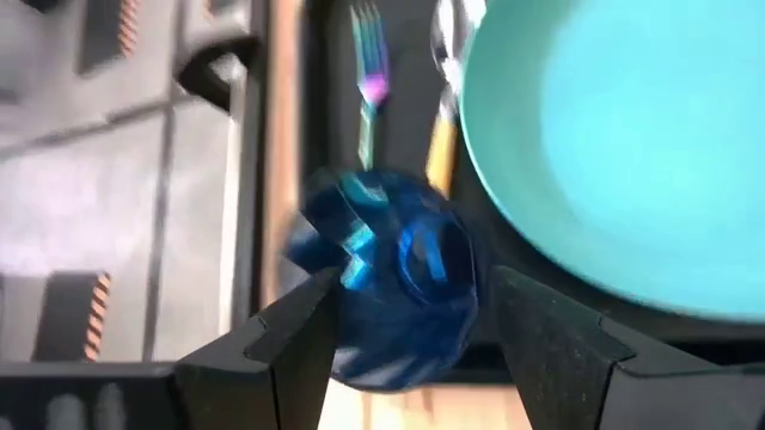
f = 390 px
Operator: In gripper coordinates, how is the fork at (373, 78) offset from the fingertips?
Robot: Left 20 mm, up 55 mm, forward 219 mm.
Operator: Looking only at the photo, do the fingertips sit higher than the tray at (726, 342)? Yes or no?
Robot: Yes.
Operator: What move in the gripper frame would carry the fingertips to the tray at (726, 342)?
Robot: Right 156 mm, down 65 mm, forward 58 mm.
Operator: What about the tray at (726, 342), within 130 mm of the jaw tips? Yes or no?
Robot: No.
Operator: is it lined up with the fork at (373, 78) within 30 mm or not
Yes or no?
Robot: No.
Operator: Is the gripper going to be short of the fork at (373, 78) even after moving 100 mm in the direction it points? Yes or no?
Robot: Yes.
